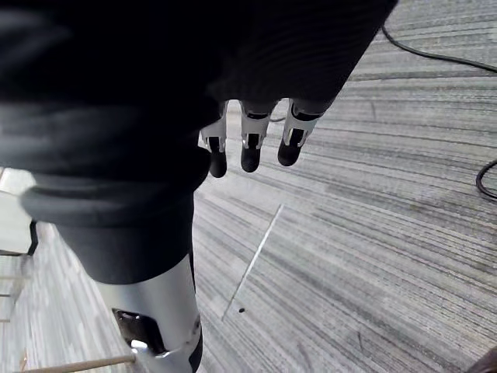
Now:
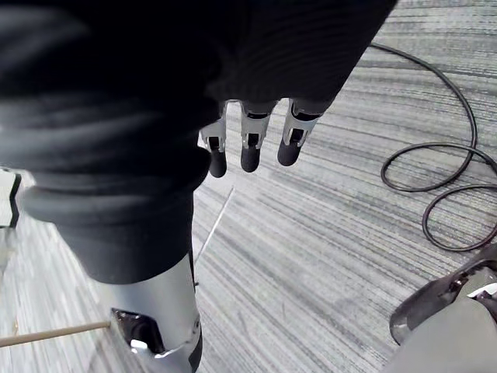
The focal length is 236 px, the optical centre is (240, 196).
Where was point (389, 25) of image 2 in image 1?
[450, 38]
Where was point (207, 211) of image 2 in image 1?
[251, 230]
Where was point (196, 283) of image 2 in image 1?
[241, 309]
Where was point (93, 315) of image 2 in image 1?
[115, 347]
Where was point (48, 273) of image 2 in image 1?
[65, 302]
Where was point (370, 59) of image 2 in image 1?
[434, 70]
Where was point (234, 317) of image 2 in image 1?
[293, 350]
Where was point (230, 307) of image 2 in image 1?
[287, 338]
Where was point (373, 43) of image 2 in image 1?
[433, 54]
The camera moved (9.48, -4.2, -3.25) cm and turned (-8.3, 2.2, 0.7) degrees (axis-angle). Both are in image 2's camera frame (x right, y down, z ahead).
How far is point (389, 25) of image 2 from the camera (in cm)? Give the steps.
Same point in image 1: (450, 38)
Lens distortion: too large to triangulate
Depth by eye ~ 42.0 cm
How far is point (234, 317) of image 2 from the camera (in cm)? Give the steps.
Same point in image 1: (293, 350)
Lens distortion: small
Without the rotation = (293, 350) rotated by (8.3, -2.2, -0.7) degrees = (281, 304)
Disparity in x = 281 - 234 = 47 px
Pixels from centre = 281 - 240 = 41 px
Depth = (focal length * move right - pixels from centre * move ahead) / disparity = (236 * 9.48 - 41 * (-3.25)) / 47 = (2237.28 - (-133.25)) / 47 = 2370.53 / 47 = 50.4 cm
